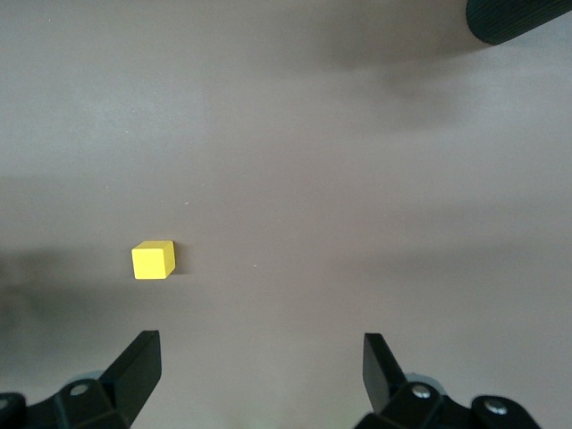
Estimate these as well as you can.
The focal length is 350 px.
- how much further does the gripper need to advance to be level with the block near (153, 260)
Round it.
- Roughly 36 cm
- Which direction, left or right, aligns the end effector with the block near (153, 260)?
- Left
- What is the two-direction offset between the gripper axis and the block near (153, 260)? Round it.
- Left by 19 cm, then down by 5 cm
